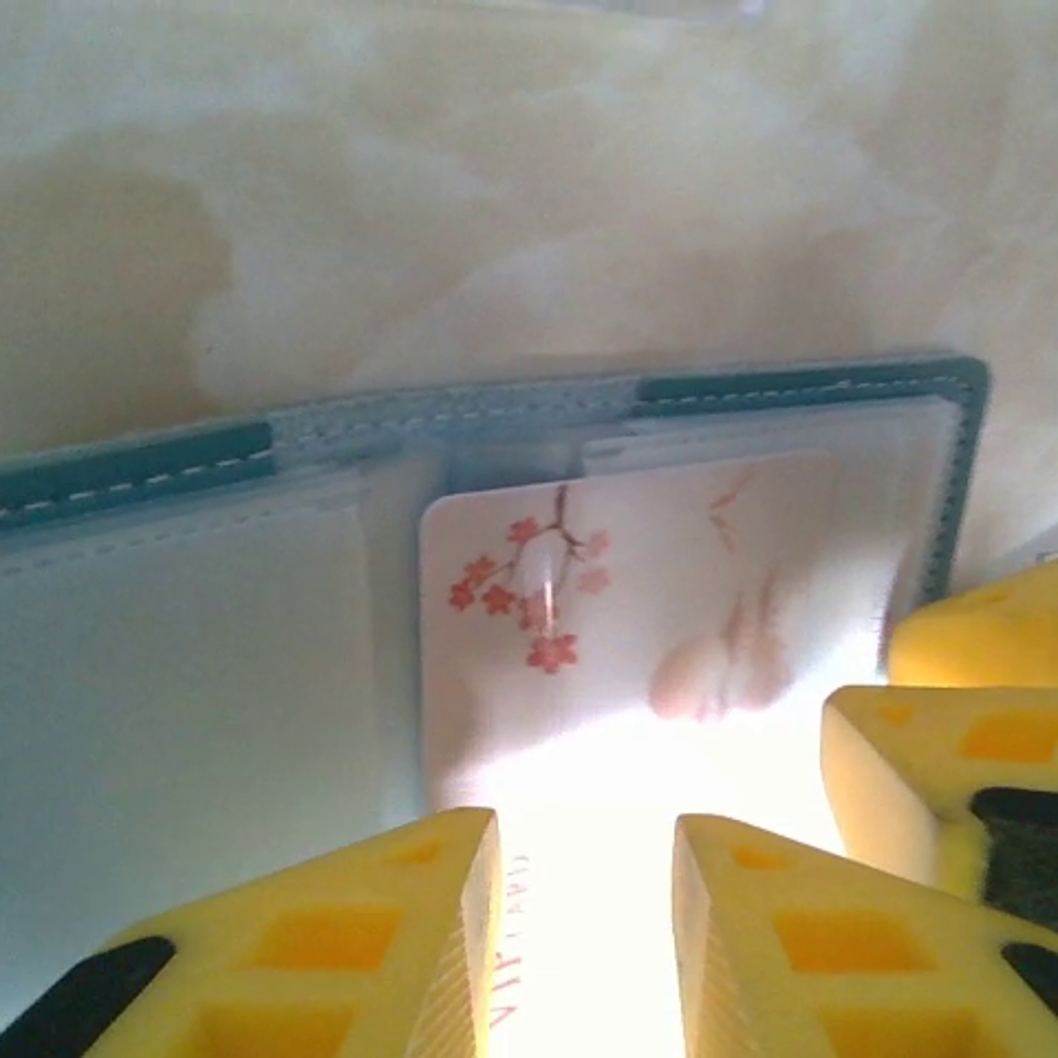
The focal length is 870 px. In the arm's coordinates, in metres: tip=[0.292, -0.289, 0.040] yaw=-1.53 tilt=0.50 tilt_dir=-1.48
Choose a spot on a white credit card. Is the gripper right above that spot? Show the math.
White credit card: at (640, 620)
Spot straight below the gripper: (507, 741)
Error right in the image ≈ 0.020 m
Error up in the image ≈ 0.013 m
Image right, in the arm's axes = (cos(yaw), sin(yaw)) = (cos(-1.53), sin(-1.53)) = (0.041, -0.999)
Image up, in the arm's axes = (-sin(yaw), cos(yaw)) = (0.999, 0.041)
Move = error right × image right + error up × image up = 0.020 × (0.041, -0.999) + 0.013 × (0.999, 0.041) = (0.014, -0.019) m
Target = tip + move = (0.292, -0.289) + (0.014, -0.019) = (0.306, -0.308) m
Length of the move = √(0.014² + (-0.019)²) = 0.024 m
Lined up (within 0.02 m)? 0.024 ≥ 0.02, so no
